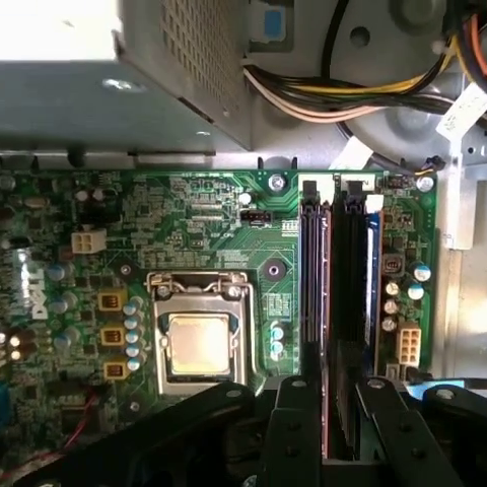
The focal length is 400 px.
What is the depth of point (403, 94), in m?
0.19
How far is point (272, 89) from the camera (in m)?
0.18
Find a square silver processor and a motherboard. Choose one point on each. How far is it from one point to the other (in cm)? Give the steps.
Square silver processor: at (199, 335), depth ≈ 20.3 cm
Motherboard: at (133, 289), depth ≈ 20.3 cm
Difference across the image ≈ 4.1 cm
Depth difference = 20.3 − 20.3 = 0.0 cm
Distance = √(difference across the image² + depth difference²) = √(4.1² + 0.0²) = 4.1 cm
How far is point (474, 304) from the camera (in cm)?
22.4
